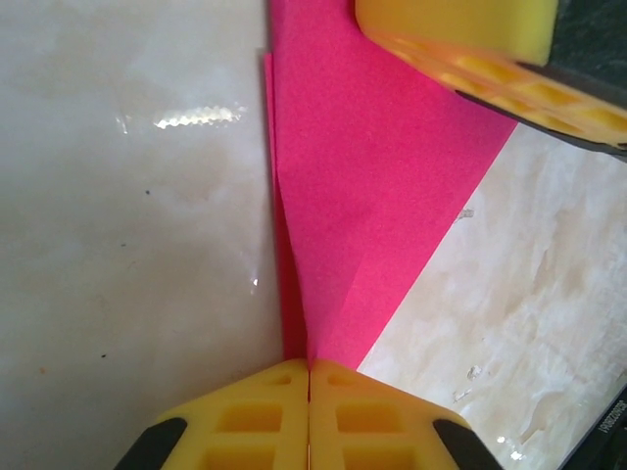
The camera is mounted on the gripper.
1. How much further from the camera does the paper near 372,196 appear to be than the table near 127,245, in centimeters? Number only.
2.7
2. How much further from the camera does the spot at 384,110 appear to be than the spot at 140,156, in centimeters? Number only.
2.5
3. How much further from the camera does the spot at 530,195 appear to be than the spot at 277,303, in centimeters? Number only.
5.7
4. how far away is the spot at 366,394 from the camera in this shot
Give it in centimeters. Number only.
7.3
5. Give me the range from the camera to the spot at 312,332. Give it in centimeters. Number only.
8.9
